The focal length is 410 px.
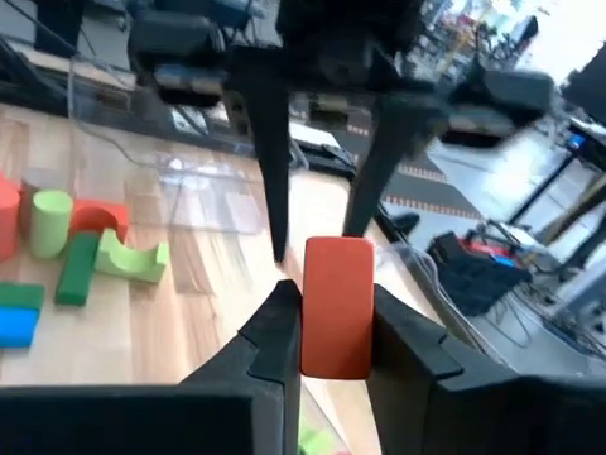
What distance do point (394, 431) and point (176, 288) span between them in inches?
13.84

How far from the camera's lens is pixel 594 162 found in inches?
107.42

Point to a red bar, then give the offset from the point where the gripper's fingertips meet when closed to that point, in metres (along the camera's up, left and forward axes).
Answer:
(336, 305), offset (0.002, 0.001, -0.020)

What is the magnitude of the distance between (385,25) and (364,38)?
0.037 feet

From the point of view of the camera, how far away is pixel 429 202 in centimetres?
337.5

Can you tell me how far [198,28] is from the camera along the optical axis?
0.17 meters

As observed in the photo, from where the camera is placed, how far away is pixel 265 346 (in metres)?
0.07

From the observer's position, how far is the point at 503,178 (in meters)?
4.62

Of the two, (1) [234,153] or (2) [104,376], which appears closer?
(2) [104,376]

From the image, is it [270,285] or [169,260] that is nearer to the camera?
[169,260]

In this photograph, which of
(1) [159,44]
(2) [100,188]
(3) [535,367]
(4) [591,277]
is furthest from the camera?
(4) [591,277]

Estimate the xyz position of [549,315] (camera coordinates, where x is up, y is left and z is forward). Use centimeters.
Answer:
(-58.7, -164.9, 273.6)

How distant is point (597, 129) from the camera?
2.61 metres

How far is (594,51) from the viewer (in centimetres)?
264.3

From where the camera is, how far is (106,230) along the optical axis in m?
0.38

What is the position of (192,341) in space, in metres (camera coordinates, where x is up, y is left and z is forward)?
(-0.103, 0.099, 0.362)

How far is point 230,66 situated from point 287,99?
33 millimetres
